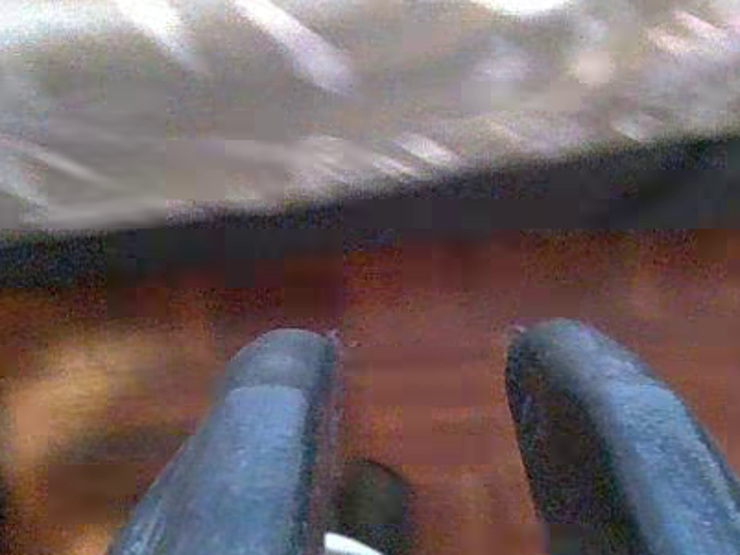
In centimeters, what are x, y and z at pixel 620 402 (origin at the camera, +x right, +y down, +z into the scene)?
(2.4, 1.2, 7.0)

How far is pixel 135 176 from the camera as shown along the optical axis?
396mm

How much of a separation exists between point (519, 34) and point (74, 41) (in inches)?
7.55

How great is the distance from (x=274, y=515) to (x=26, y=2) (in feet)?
0.997

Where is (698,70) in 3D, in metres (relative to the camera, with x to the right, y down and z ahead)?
(0.169, -0.106, 0.378)

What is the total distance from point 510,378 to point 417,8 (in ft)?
0.838

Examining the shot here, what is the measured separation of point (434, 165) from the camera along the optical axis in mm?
426

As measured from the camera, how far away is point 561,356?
0.083m

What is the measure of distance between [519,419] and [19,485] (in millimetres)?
705

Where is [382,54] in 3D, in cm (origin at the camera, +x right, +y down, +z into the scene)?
(0.6, -10.1, 34.1)

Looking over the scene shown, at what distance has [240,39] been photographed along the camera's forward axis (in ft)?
1.061

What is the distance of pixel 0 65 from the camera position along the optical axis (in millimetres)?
318

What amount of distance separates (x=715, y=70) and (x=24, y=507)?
0.660 metres

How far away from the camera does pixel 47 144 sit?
0.362m

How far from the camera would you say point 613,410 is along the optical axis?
0.227 ft

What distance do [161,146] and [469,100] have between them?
15.5 cm

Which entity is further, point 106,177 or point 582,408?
point 106,177

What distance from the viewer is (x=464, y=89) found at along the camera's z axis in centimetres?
36.8

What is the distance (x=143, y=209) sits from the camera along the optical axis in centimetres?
43.0
